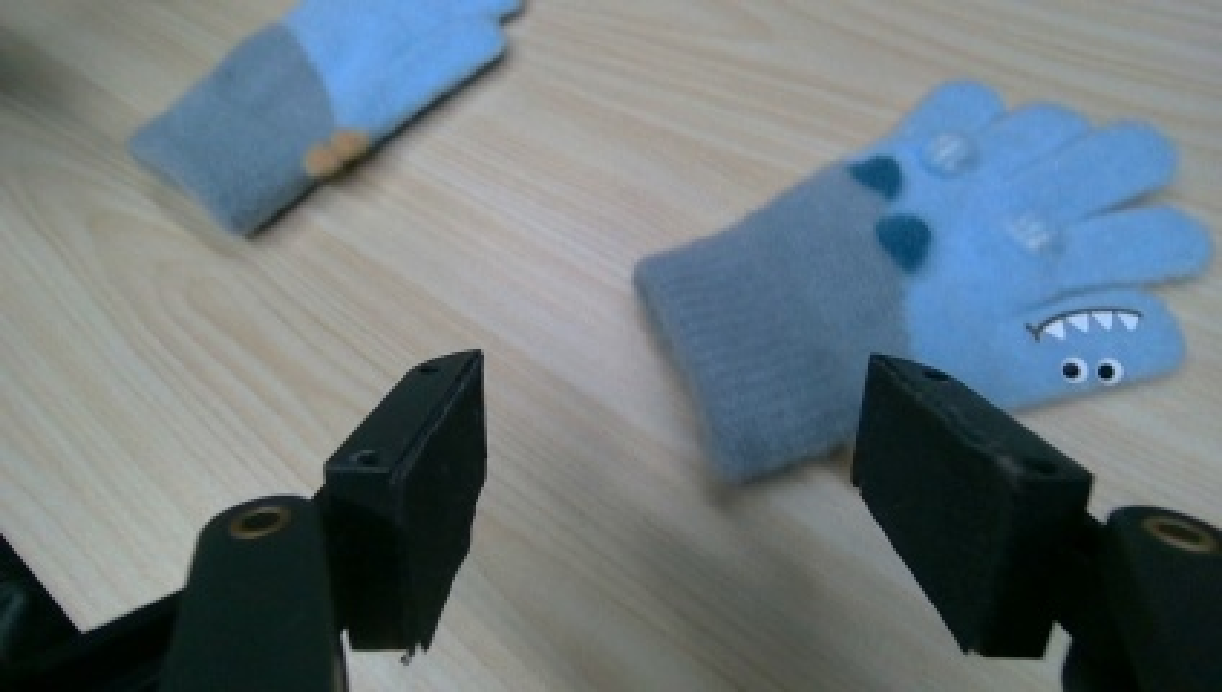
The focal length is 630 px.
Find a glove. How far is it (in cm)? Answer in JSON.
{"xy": [955, 252], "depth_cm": 13.9}
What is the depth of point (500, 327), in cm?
16.0
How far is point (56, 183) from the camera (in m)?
0.210
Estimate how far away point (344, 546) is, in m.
0.066
